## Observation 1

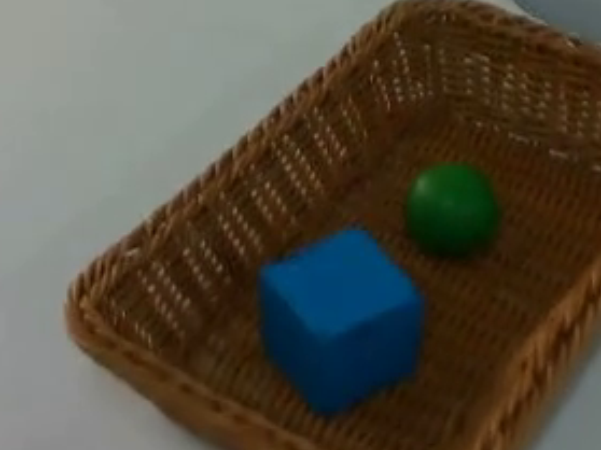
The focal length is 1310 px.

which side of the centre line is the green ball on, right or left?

right

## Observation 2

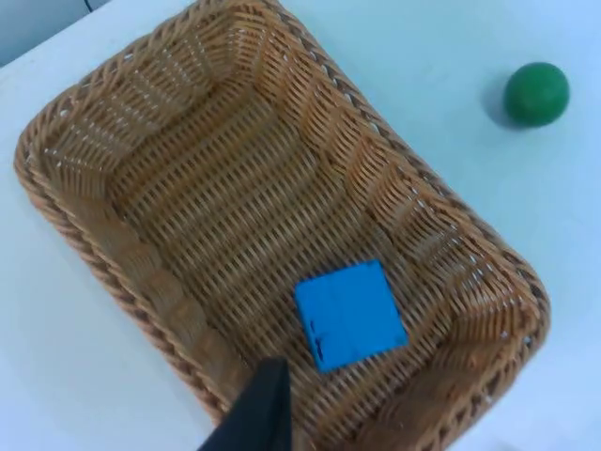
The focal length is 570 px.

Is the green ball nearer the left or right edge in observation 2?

right

